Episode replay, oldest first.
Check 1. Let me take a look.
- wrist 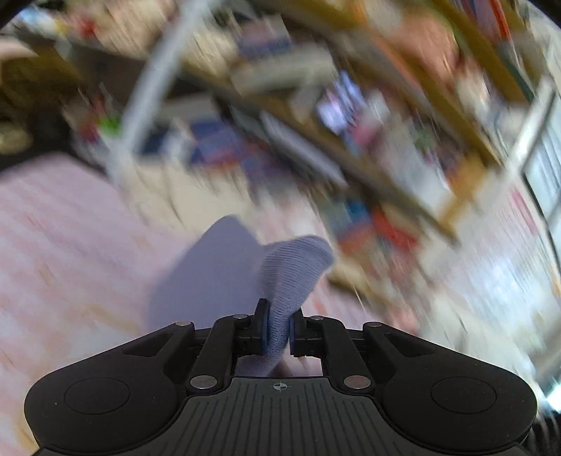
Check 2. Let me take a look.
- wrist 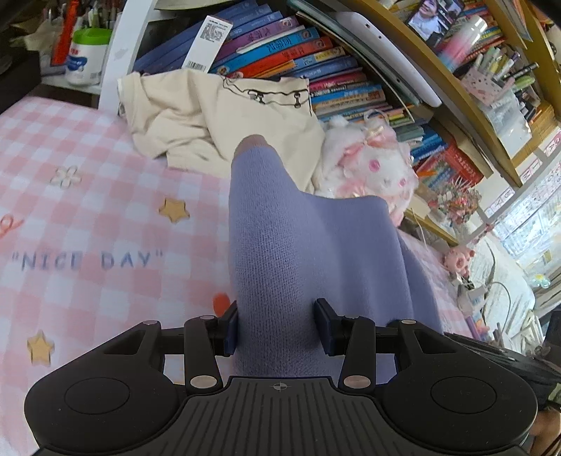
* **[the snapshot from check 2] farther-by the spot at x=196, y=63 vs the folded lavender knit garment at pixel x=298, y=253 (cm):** 14.8
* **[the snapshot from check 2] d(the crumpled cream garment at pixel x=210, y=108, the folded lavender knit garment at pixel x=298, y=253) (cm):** 26.8
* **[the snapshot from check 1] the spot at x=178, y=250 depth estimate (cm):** 46.3
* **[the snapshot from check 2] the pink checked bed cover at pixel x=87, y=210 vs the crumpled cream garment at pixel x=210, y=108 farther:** crumpled cream garment
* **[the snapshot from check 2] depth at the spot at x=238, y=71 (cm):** 36.5
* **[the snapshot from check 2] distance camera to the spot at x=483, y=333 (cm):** 49.0
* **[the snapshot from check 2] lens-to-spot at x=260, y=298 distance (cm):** 12.9
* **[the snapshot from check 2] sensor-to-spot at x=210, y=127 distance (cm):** 31.9
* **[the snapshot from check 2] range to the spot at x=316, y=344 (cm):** 12.9
